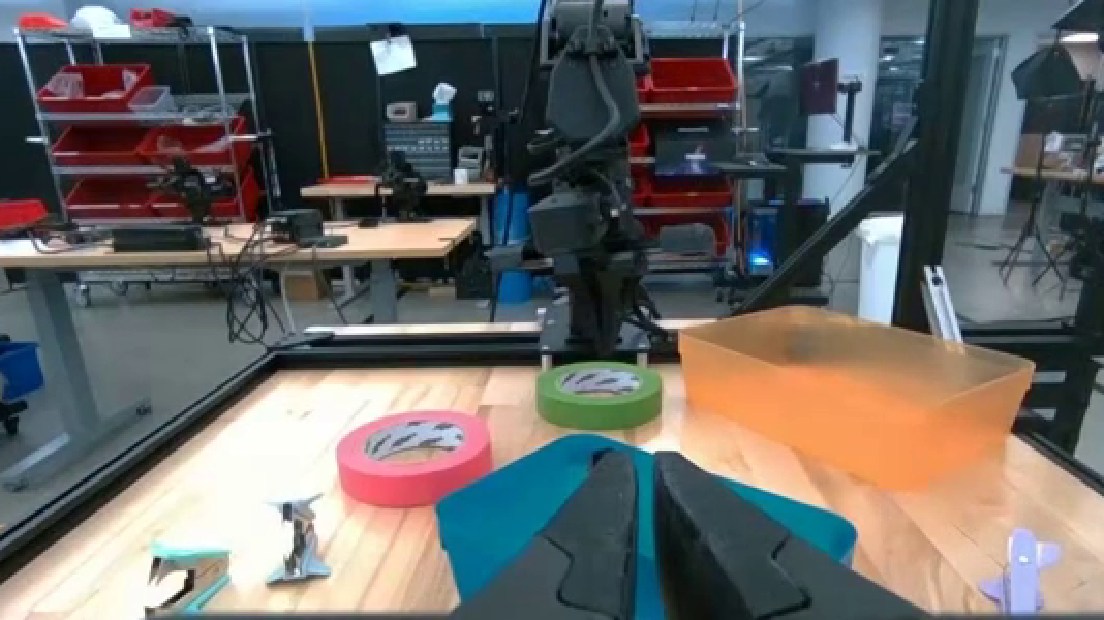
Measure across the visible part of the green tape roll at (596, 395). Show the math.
Real size ≈ 11.1 cm
Opposite edges: (536, 395), (660, 395)
Size in pixels = 660 - 536 = 124 px
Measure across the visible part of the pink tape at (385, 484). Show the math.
Real size ≈ 10.8 cm
Opposite edges: (340, 466), (490, 451)
Size in pixels = √((490 - 340)² + (466 - 451)²) = 151 px
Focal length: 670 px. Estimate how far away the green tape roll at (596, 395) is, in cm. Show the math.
Depth = focal length · real size / size in pixels = 670 · 11.1 / 124 = 60.0 cm
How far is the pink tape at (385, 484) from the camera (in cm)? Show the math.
Depth = focal length · real size / size in pixels = 670 · 10.8 / 151 = 47.9 cm
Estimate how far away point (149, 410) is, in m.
2.790
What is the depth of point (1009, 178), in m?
4.297
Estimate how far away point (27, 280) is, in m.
2.301
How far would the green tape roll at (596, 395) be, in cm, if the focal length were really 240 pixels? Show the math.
Depth = focal length · real size / size in pixels = 240 · 11.1 / 124 = 21.5 cm
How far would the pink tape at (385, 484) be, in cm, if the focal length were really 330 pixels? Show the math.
Depth = focal length · real size / size in pixels = 330 · 10.8 / 151 = 23.6 cm
